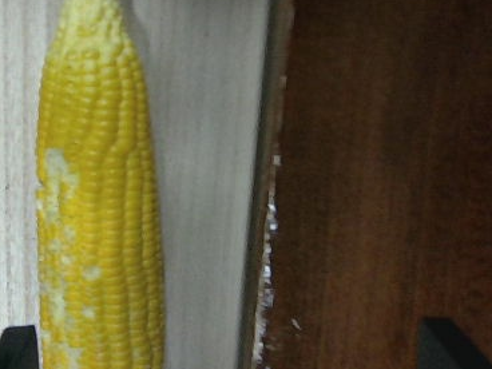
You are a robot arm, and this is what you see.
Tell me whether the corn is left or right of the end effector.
left
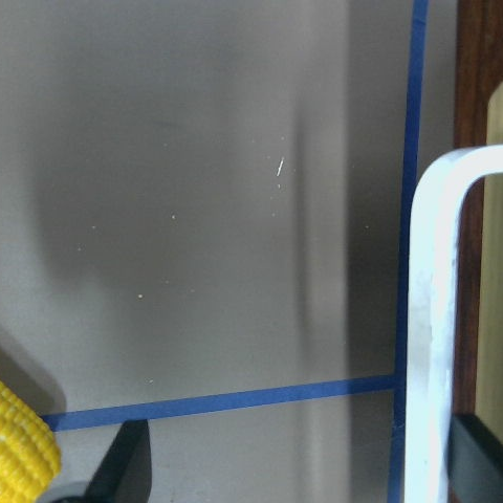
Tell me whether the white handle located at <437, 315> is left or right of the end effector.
right
